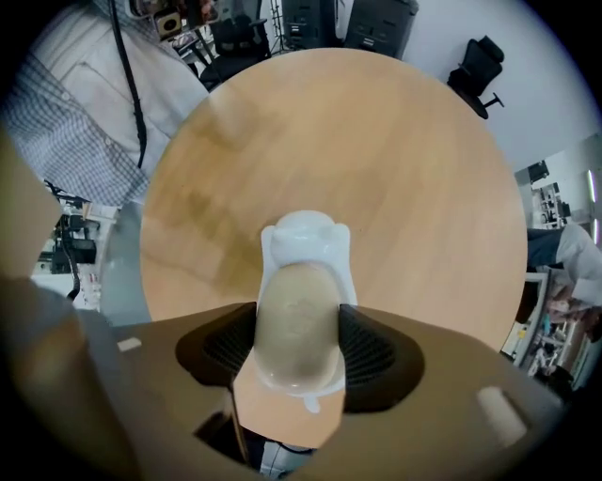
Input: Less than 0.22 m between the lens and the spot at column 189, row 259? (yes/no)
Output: yes
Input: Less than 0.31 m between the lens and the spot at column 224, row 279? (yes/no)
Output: yes
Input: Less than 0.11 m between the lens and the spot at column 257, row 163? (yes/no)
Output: no
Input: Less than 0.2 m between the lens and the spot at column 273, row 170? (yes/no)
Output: yes
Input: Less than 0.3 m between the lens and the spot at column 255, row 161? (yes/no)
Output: yes
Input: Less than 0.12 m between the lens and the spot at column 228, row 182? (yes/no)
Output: no
